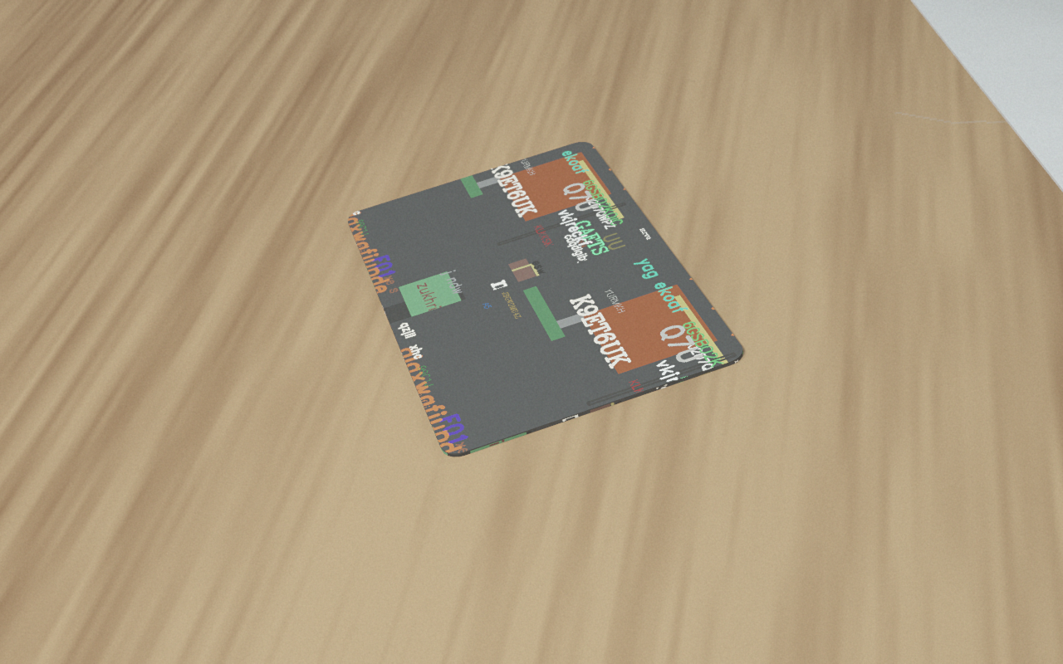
the card at (534, 298) z distance from camera: 290 millimetres
the point at (386, 99) z distance from camera: 368 millimetres
the point at (585, 401) z distance from camera: 263 millimetres
the point at (260, 347) z distance from camera: 295 millimetres
the point at (934, 507) z distance from camera: 230 millimetres
the point at (527, 568) z distance from camera: 235 millimetres
direct distance the point at (981, 349)–the card at (534, 298): 81 millimetres
the point at (610, 376) distance from lens: 267 millimetres
